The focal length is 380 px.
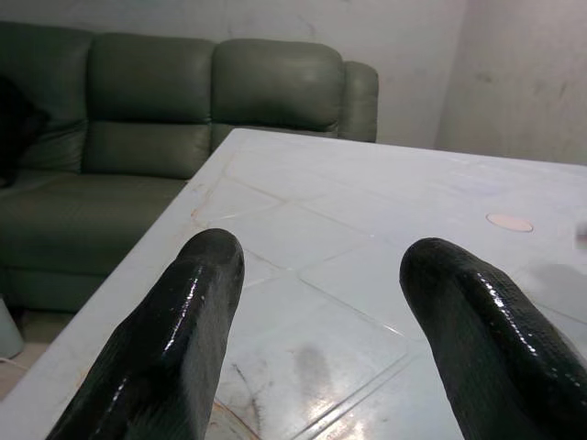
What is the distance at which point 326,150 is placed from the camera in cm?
74.0

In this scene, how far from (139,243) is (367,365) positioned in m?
0.222

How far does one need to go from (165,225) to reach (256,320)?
167 millimetres

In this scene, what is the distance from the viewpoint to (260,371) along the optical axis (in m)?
0.206

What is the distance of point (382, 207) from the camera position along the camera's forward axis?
17.98 inches

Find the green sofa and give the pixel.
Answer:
[183, 101]

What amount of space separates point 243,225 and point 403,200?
225 mm

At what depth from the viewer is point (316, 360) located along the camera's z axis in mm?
217

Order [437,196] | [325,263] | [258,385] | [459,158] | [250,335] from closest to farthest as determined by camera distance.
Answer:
[258,385] → [250,335] → [325,263] → [437,196] → [459,158]

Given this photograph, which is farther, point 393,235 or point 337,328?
point 393,235

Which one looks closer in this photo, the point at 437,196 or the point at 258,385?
the point at 258,385

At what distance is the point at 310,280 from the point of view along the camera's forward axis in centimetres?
29.5

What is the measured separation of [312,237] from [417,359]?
16.6 cm

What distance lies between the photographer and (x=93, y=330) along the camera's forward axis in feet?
0.740

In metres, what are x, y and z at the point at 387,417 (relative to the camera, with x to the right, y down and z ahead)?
(0.046, 0.099, 0.186)

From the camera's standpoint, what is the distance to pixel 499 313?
0.217ft

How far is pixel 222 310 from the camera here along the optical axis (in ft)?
0.272

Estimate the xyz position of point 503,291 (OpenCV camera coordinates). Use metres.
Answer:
(0.040, 0.014, 0.071)
